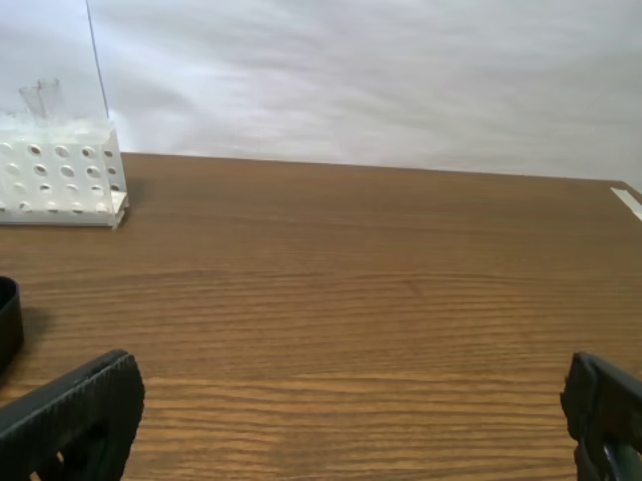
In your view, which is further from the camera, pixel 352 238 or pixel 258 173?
pixel 258 173

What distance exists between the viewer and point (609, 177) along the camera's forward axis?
0.67m

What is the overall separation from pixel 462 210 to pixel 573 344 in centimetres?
23.1

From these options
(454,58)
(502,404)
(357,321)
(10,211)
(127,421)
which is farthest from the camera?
(454,58)

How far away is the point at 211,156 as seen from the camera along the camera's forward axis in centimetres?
61.7

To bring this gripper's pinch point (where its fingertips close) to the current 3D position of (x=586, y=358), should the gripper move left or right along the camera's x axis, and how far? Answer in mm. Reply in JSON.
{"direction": "right", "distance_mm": 48}

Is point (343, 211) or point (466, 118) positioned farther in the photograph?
point (466, 118)

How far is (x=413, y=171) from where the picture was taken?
0.63 metres

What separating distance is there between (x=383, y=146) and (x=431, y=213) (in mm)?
143

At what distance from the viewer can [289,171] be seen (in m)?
0.60

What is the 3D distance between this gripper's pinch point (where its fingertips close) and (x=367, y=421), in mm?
203

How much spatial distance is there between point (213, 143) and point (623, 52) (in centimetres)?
57.0

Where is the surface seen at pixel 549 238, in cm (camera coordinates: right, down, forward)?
(27.2, -0.2, 50.4)

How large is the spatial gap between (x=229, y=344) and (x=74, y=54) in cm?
43.1

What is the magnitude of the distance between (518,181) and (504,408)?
435 mm

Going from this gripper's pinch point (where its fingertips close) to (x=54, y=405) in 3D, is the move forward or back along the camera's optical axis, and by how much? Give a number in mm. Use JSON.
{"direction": "back", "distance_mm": 22}

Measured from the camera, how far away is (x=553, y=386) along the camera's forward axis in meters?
0.31

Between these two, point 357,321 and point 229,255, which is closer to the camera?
point 357,321

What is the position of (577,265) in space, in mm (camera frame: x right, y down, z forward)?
(280, 27, 458)

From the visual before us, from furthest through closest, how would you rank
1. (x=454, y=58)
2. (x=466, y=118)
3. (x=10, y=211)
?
(x=466, y=118), (x=454, y=58), (x=10, y=211)

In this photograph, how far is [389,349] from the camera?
0.34 m

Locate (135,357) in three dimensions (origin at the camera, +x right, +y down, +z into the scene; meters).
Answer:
(-0.129, 0.082, 0.314)

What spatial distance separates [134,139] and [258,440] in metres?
0.47

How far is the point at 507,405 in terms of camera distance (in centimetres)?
29.8

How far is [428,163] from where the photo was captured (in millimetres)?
639

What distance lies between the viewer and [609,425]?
7.7cm

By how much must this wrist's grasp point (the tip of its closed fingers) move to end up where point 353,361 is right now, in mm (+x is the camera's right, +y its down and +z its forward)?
(18, 58, 225)
